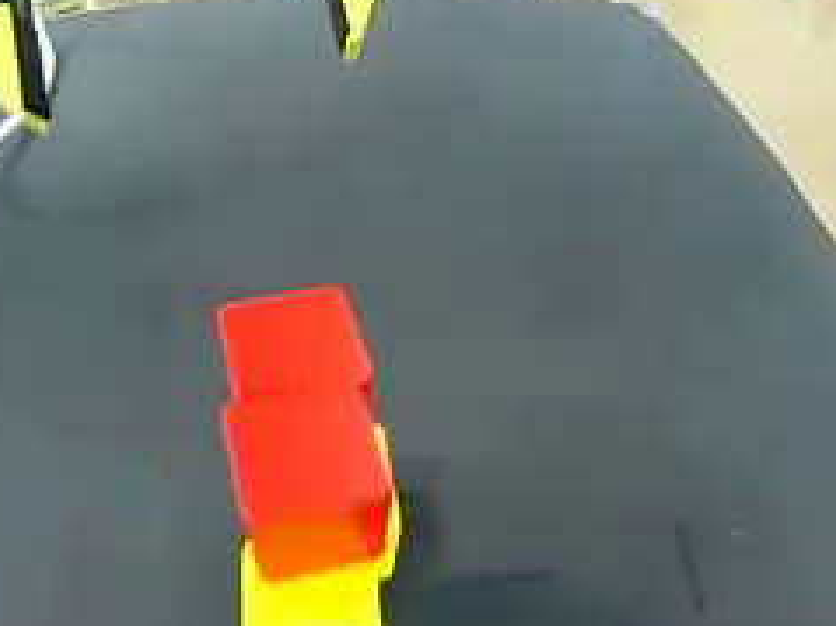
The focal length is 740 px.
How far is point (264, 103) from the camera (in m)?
0.443
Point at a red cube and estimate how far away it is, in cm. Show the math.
Pixel: (313, 487)
Opposite edges: (295, 392), (328, 567)
Size in the image = √((328 − 295)² + (567 − 392)²) = 178 px
Actual size ≈ 3.8 cm
Depth = focal length × actual size / size in the image = 740 × 3.8 / 178 = 15.8 cm
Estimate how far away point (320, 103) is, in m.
0.443
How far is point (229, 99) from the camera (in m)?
0.447
